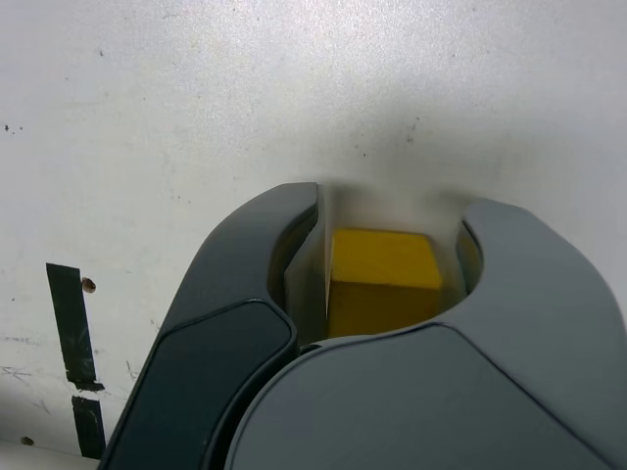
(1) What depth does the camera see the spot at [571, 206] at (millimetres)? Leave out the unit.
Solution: 149
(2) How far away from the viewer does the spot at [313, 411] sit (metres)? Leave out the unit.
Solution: 0.055
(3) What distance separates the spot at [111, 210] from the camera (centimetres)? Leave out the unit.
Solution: 18.4
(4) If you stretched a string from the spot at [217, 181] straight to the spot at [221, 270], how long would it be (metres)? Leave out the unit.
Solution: 0.092
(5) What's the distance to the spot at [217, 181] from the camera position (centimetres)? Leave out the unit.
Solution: 16.9
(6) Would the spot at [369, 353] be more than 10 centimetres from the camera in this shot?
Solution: No.
